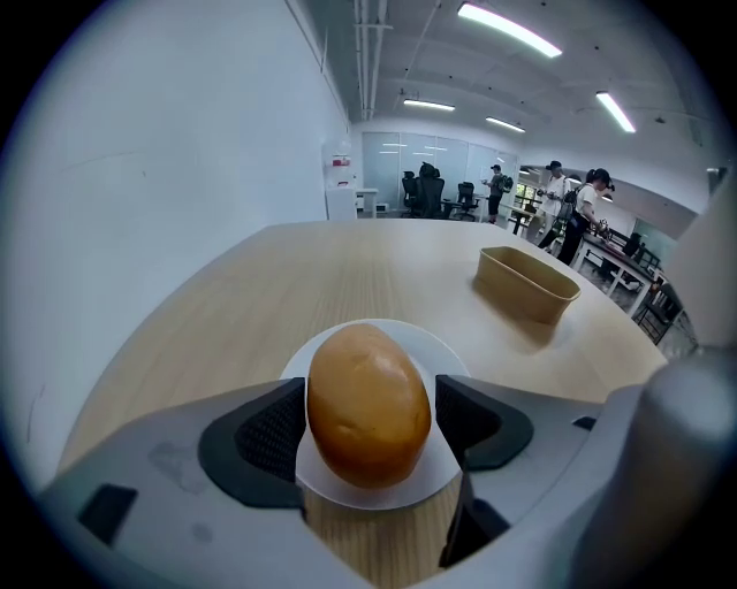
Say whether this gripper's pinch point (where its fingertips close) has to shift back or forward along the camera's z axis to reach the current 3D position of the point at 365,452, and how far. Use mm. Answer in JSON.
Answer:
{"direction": "back", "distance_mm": 57}

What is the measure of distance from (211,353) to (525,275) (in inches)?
18.68

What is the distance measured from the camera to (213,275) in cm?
28.6

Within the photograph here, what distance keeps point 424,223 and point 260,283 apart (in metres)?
0.547

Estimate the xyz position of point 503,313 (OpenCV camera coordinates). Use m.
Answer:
(0.178, 0.025, 0.195)

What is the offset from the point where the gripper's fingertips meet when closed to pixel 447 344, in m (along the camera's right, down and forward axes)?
(0.070, -0.003, 0.052)

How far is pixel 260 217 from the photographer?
566mm

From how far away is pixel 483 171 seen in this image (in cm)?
358.0

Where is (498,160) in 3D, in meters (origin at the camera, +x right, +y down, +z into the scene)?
(3.452, -3.588, 3.316)

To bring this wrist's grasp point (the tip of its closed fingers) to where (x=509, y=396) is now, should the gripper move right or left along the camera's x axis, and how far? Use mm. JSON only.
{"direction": "right", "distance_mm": 49}

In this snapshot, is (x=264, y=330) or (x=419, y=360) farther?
(x=264, y=330)

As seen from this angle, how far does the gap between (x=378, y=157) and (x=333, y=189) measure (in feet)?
10.589

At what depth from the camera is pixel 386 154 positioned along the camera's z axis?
353.5 centimetres

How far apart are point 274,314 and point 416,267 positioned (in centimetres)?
23.4

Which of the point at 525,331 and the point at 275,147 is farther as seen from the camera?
the point at 275,147

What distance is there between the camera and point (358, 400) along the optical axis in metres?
0.063

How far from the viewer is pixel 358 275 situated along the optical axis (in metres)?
0.274

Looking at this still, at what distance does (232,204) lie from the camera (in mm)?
403

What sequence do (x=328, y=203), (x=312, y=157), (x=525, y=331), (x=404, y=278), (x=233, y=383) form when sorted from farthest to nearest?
(x=328, y=203), (x=312, y=157), (x=404, y=278), (x=525, y=331), (x=233, y=383)

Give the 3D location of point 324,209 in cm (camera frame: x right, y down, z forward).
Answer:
(-40.7, -77.5, 147.7)

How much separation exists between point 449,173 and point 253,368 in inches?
207.06

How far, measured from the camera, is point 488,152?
323.2 centimetres

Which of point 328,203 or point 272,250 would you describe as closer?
point 272,250

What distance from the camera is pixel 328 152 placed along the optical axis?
49.95 inches

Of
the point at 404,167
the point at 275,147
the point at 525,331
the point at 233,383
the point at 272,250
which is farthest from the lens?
the point at 404,167

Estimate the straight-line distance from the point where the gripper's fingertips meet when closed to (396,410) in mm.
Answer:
50

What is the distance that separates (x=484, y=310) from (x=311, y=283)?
0.808ft
